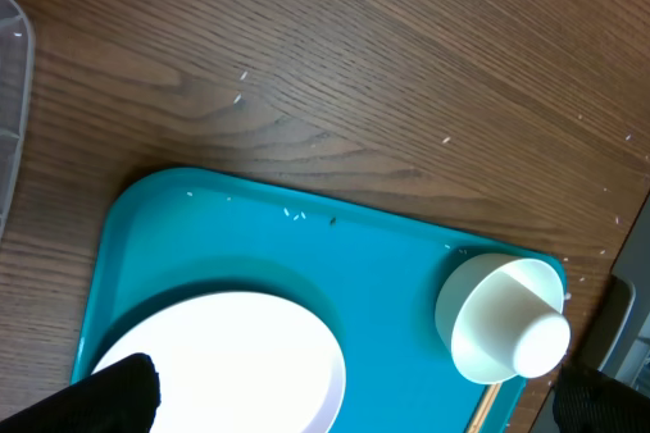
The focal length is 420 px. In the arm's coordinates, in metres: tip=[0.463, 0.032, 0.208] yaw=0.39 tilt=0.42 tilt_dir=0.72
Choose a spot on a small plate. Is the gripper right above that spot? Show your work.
Small plate: at (244, 351)
Where the gripper would land: (236, 189)
Offset right in the picture ≈ -0.005 m
Offset up in the picture ≈ -0.121 m
Picture right, in the arm's axes = (cos(yaw), sin(yaw)) = (cos(0.39), sin(0.39)) = (0.925, 0.380)
Picture up, in the arm's axes = (-sin(yaw), cos(yaw)) = (-0.380, 0.925)
Move = offset right × picture right + offset up × picture up = -0.005 × (0.925, 0.380) + (-0.121) × (-0.380, 0.925) = (0.041, -0.114) m
Target = tip + move = (0.463, 0.032) + (0.041, -0.114) = (0.504, -0.082) m
Length of the move = √(0.041² + (-0.114)²) = 0.121 m
Lined up (within 0.02 m)? 0.121 ≥ 0.02, so no
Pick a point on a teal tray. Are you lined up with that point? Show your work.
Teal tray: at (209, 232)
Where the gripper would land: (236, 189)
Offset right in the picture ≈ -0.019 m
Offset up in the picture ≈ -0.029 m
Picture right, in the arm's axes = (cos(yaw), sin(yaw)) = (cos(0.39), sin(0.39)) = (0.925, 0.380)
Picture up, in the arm's axes = (-sin(yaw), cos(yaw)) = (-0.380, 0.925)
Move = offset right × picture right + offset up × picture up = -0.019 × (0.925, 0.380) + (-0.029) × (-0.380, 0.925) = (-0.007, -0.034) m
Target = tip + move = (0.463, 0.032) + (-0.007, -0.034) = (0.456, -0.002) m
Length of the move = √((-0.007)² + (-0.034)²) = 0.035 m
Lined up (within 0.02 m)? 0.035 ≥ 0.02, so no
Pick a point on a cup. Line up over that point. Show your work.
Cup: at (503, 326)
Where the gripper would land: (236, 189)
Offset right in the picture ≈ 0.181 m
Offset up in the picture ≈ -0.108 m
Picture right, in the arm's axes = (cos(yaw), sin(yaw)) = (cos(0.39), sin(0.39)) = (0.925, 0.380)
Picture up, in the arm's axes = (-sin(yaw), cos(yaw)) = (-0.380, 0.925)
Move = offset right × picture right + offset up × picture up = 0.181 × (0.925, 0.380) + (-0.108) × (-0.380, 0.925) = (0.208, -0.031) m
Target = tip + move = (0.463, 0.032) + (0.208, -0.031) = (0.671, 0.001) m
Length of the move = √(0.208² + (-0.031)²) = 0.210 m
Lined up before the move (within 0.02 m)? 0.210 ≥ 0.02, so no
